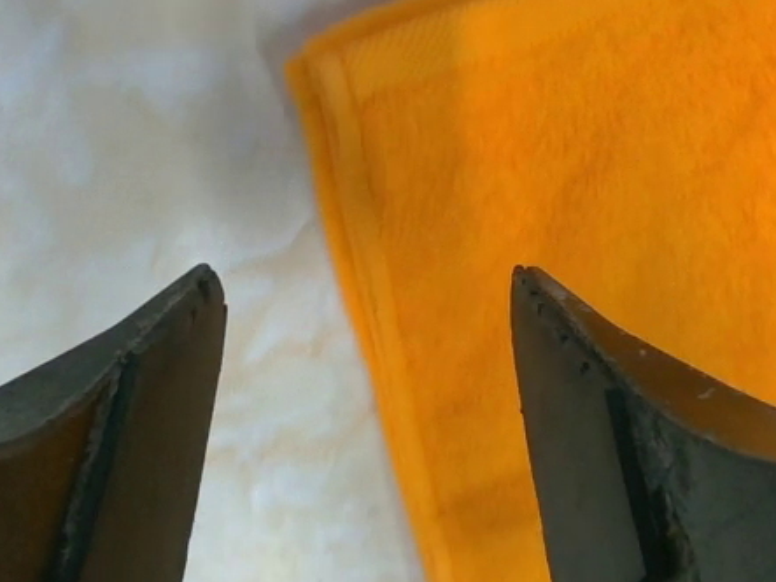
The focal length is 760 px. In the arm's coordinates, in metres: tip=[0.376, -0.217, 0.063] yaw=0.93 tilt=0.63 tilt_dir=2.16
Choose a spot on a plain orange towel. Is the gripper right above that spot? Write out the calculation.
Plain orange towel: at (547, 109)
Spot straight below the gripper: (322, 217)
Gap right in the image: about 0.057 m
Gap up in the image: about 0.026 m
Image right, in the arm's axes = (cos(yaw), sin(yaw)) = (cos(0.93), sin(0.93)) = (0.598, 0.802)
Image up, in the arm's axes = (-sin(yaw), cos(yaw)) = (-0.802, 0.598)
Move = gap right * image right + gap up * image up = 0.057 * (0.598, 0.802) + 0.026 * (-0.802, 0.598) = (0.013, 0.061) m
New position = tip + move = (0.376, -0.217) + (0.013, 0.061) = (0.389, -0.156) m
Distance to move = sqrt(0.013^2 + 0.061^2) = 0.062 m
Lined up (within 0.02 m)? 0.062 >= 0.02, so no
